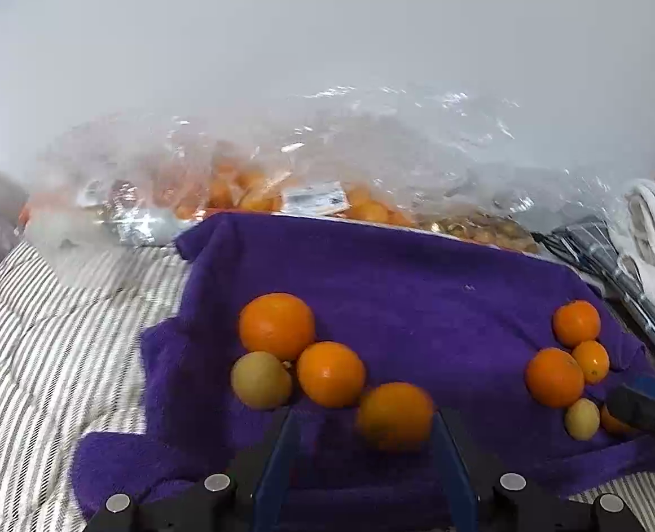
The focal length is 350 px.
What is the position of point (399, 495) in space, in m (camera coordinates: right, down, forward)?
(0.023, 0.075, 0.095)

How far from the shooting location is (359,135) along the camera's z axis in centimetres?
34.1

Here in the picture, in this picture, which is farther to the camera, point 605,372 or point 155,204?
point 155,204

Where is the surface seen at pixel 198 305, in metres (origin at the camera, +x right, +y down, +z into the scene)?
(-0.065, 0.018, 0.168)

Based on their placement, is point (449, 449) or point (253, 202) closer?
point (449, 449)

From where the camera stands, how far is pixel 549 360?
173mm

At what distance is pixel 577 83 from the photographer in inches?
13.59

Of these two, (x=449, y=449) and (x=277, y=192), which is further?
(x=277, y=192)

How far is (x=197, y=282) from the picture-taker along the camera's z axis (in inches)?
7.12

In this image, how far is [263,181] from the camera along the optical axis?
311 millimetres

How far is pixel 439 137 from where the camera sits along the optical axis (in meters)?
0.346

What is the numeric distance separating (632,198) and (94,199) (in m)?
0.615

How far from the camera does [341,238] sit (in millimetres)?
262

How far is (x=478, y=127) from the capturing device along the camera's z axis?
33.3 cm

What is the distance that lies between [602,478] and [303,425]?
0.572ft

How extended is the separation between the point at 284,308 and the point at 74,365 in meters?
0.132

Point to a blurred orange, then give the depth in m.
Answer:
[395, 415], 0.132 m

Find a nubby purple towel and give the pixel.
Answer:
(398, 297)

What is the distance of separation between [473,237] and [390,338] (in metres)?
0.189
